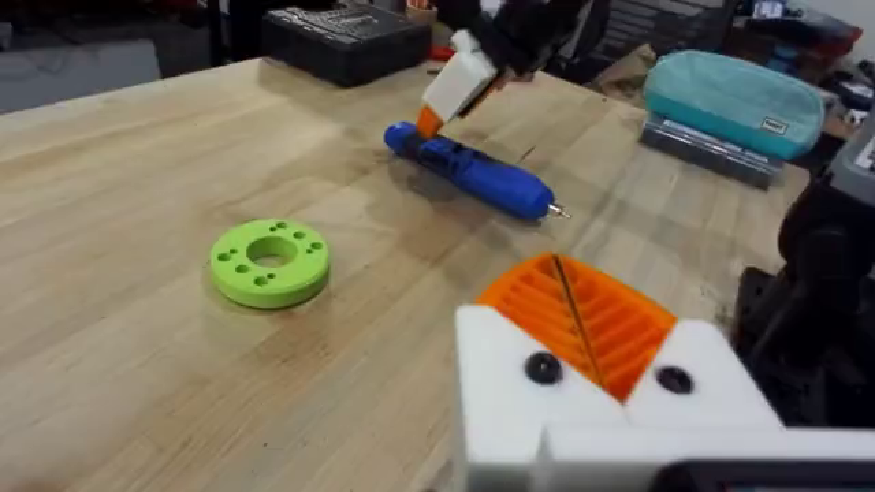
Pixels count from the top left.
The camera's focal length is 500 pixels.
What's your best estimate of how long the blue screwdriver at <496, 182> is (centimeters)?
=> 22.4 cm
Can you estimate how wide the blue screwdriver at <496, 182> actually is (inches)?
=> 1.7 in
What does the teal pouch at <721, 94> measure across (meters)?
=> 0.110 m
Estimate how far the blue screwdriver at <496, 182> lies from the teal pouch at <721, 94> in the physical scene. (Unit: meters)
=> 0.418 m
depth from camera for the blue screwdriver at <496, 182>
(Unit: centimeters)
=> 50.6 cm
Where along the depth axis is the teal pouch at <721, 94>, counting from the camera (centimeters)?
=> 69.9 cm
